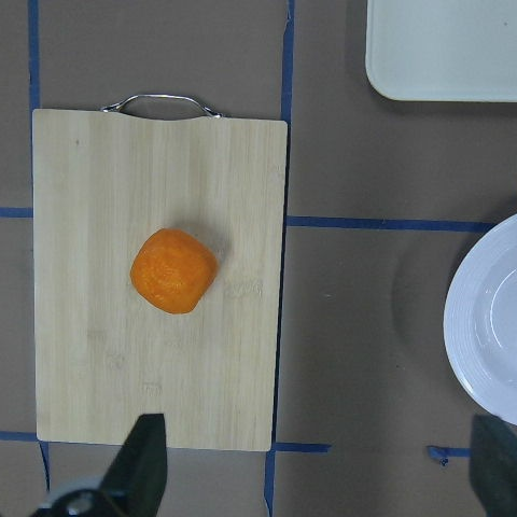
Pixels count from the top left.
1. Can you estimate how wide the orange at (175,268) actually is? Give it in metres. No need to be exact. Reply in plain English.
The orange at (175,268) measures 0.07 metres across.
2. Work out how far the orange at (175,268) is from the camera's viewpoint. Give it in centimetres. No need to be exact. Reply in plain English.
Looking through the camera, the orange at (175,268) is about 43 centimetres away.
